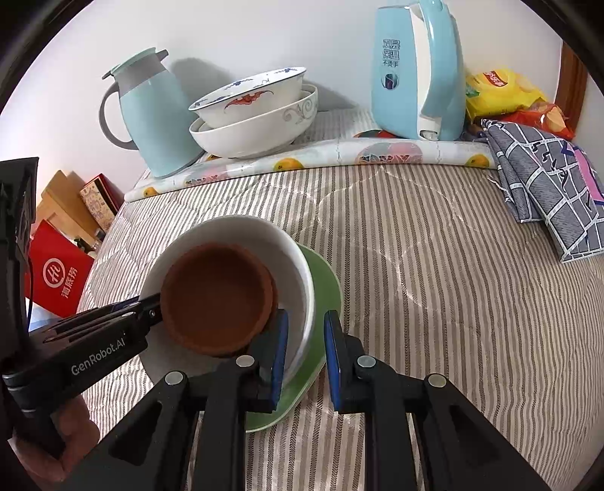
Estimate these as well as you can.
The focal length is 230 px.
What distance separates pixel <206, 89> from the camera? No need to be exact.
36cm
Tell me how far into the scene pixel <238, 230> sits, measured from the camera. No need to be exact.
15cm
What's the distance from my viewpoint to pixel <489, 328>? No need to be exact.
14cm
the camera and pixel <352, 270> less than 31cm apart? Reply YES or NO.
YES
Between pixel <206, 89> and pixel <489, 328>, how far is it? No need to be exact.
55cm
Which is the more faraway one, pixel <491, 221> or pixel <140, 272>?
pixel <140, 272>
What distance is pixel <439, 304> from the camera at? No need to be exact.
16cm
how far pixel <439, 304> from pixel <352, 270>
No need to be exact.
8cm
